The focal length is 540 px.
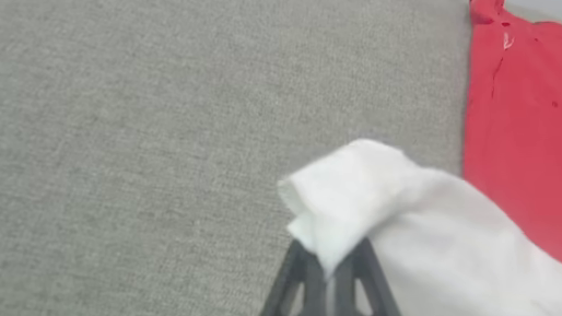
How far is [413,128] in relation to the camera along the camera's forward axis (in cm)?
26.4

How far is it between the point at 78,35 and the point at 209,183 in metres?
0.109

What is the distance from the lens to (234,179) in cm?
22.2

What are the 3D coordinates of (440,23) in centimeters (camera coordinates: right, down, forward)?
(10.8, -9.2, 36.3)

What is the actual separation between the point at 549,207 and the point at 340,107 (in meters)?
0.112

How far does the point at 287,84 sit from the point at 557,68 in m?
0.187

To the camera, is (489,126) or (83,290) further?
(489,126)

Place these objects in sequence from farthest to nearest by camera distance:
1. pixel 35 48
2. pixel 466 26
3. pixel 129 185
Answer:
1. pixel 466 26
2. pixel 35 48
3. pixel 129 185

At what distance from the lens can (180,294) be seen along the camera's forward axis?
18.6 cm

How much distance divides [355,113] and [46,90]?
0.447 ft

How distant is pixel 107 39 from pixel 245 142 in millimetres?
91

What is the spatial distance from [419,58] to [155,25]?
0.147 meters

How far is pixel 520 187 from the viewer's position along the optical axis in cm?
24.6

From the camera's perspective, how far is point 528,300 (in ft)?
0.364

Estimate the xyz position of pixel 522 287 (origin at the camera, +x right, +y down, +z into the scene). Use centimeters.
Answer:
(5.4, 2.9, 11.2)

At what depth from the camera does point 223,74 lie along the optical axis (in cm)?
27.0

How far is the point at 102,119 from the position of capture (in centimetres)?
23.5

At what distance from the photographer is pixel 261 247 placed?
0.202m

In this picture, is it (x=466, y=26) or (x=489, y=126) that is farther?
(x=466, y=26)

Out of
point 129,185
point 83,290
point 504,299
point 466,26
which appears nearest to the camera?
point 504,299

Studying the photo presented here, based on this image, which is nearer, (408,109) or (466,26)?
(408,109)

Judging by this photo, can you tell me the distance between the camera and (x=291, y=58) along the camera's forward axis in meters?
0.290

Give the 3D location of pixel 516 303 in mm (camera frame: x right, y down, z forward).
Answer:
(51, 32, 109)
